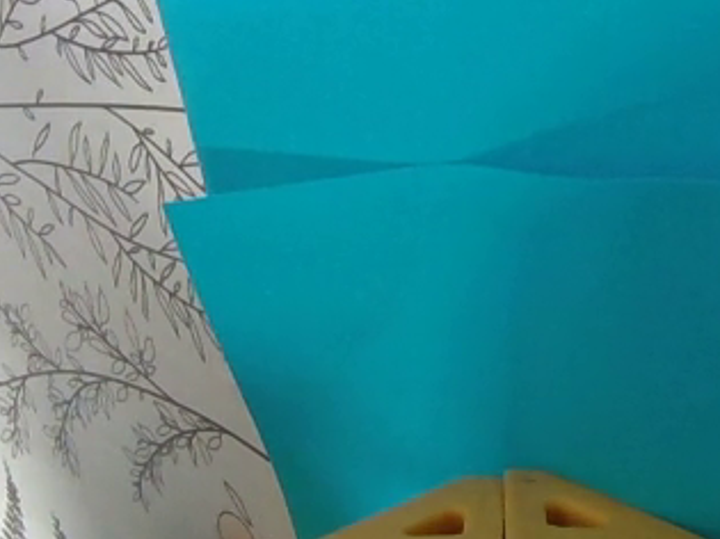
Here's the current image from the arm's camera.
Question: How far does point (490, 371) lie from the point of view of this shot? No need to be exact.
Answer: 0.09 m.

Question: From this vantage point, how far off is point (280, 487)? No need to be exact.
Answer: 0.13 m.

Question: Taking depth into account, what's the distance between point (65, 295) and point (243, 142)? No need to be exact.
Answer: 0.06 m.

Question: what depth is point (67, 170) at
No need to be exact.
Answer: 0.14 m.

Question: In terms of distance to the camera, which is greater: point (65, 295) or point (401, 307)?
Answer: Point (65, 295).

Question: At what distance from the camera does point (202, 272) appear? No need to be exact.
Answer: 0.12 m.

